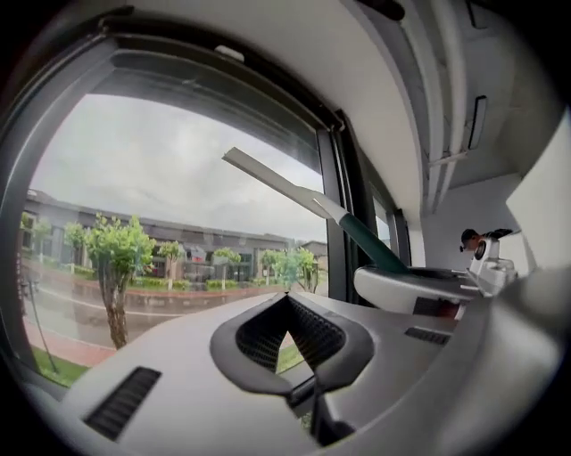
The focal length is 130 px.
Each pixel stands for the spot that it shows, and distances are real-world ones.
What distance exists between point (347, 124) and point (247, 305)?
25.22 inches

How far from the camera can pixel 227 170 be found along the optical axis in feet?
0.859

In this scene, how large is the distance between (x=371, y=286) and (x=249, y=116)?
1.467 ft

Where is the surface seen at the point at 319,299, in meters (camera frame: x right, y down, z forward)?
(0.025, 0.053, 0.089)

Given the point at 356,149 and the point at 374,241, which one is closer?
the point at 374,241

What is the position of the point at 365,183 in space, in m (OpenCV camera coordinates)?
(0.245, -0.134, 0.371)

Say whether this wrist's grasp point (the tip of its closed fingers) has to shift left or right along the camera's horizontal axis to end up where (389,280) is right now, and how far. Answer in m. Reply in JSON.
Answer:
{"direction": "right", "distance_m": 0.074}

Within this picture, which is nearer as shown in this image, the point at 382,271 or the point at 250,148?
the point at 382,271

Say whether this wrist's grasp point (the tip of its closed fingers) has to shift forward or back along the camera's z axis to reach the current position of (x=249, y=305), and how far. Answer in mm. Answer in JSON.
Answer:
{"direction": "back", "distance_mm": 28}

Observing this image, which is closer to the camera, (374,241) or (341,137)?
(374,241)

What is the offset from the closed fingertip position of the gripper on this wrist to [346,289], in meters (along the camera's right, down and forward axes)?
(0.142, 0.103, 0.189)

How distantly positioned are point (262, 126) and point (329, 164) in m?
0.237

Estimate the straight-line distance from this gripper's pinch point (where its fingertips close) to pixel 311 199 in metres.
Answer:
0.121

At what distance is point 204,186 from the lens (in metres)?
0.232

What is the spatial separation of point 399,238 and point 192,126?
2.254 meters

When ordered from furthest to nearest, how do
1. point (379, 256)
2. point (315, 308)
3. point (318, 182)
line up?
point (318, 182) → point (379, 256) → point (315, 308)

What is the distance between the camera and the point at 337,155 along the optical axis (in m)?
0.399

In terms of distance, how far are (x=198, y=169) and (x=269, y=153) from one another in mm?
187

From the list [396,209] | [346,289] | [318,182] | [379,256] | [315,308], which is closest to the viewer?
[315,308]

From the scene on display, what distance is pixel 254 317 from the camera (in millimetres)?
69

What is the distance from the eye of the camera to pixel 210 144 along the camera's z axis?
24.0 centimetres

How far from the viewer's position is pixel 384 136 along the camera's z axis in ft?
1.854

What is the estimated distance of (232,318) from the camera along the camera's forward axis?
6.4 cm

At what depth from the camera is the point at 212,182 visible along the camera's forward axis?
0.794 ft

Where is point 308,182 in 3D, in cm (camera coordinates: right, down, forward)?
(6.9, -13.9, 40.1)

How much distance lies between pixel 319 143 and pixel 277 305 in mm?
524

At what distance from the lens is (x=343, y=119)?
1.443 ft
